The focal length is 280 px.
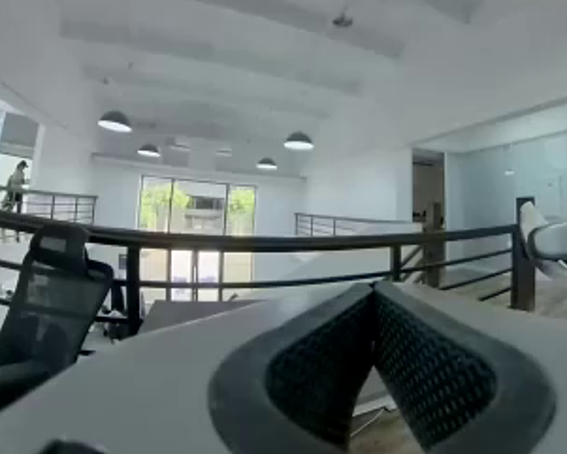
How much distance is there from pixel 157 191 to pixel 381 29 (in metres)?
6.90

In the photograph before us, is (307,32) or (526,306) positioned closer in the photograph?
(526,306)

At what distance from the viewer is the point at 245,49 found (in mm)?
4539

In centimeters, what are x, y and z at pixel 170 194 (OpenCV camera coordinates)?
(-305.7, -75.9, 794.4)

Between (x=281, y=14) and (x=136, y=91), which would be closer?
(x=281, y=14)

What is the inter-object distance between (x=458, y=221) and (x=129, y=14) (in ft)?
23.42

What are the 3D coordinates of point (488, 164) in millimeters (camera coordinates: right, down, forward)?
(3897, -1026, 4450)

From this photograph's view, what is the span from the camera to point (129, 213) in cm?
795.2

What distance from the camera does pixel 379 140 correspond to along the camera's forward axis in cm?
474.8

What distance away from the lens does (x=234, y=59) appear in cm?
469.6

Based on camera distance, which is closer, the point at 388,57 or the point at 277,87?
the point at 388,57

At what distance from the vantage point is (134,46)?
4.37 m

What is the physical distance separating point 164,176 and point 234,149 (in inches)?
78.73

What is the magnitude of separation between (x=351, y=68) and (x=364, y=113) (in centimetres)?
94.3

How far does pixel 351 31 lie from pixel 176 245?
3928 mm

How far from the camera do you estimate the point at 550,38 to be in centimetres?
159.7

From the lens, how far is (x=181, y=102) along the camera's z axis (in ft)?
21.68

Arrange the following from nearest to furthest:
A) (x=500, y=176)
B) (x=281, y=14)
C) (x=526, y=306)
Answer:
(x=526, y=306)
(x=281, y=14)
(x=500, y=176)

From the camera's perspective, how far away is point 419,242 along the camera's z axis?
1.85m

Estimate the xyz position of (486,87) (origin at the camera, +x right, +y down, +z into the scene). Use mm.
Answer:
(2414, -1610, 2547)

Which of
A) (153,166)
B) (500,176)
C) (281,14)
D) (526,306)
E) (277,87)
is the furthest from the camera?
(153,166)

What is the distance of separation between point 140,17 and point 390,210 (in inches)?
211.84

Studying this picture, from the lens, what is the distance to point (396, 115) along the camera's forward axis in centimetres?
422.4
